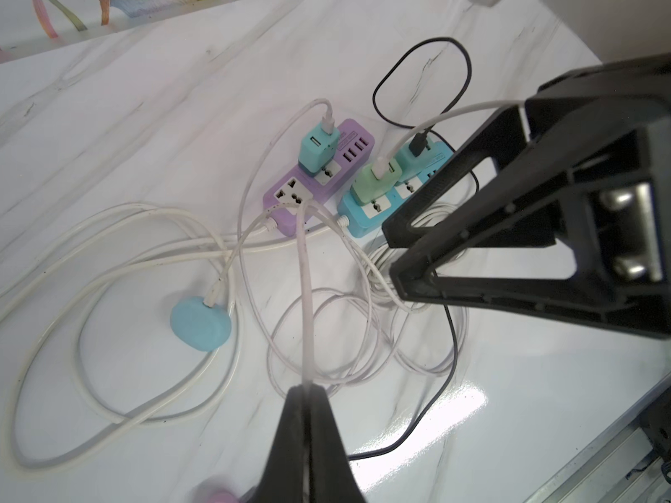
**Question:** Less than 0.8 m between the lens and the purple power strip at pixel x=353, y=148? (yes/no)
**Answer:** yes

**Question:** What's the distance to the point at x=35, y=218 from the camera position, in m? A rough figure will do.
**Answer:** 0.28 m

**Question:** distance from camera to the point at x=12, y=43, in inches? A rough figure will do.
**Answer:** 13 in

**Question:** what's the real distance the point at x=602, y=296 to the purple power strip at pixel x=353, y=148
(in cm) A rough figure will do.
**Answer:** 29 cm

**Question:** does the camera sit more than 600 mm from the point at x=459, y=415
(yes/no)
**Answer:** no

